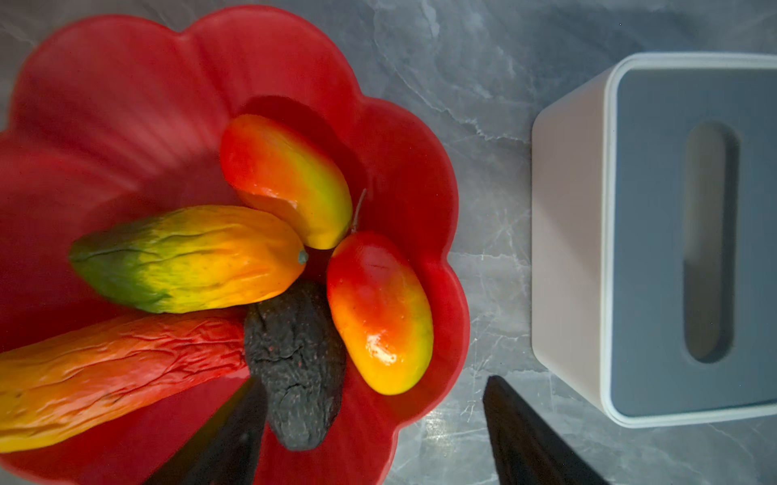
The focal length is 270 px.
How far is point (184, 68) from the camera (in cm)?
13.6
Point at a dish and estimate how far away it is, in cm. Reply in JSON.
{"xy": [294, 51], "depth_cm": 13.4}
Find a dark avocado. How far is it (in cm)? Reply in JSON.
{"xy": [298, 357], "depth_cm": 13.7}
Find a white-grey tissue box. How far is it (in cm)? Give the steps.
Position in the image: (673, 235)
Endpoints: (654, 53), (654, 426)
Size in the image = 426 - 53 = 373 px
True size ≈ 17.9 cm
Distance from the camera = focal length · true size / size in the image = 270 · 17.9 / 373 = 13.0 cm
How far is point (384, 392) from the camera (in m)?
0.14
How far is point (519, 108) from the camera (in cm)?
19.1
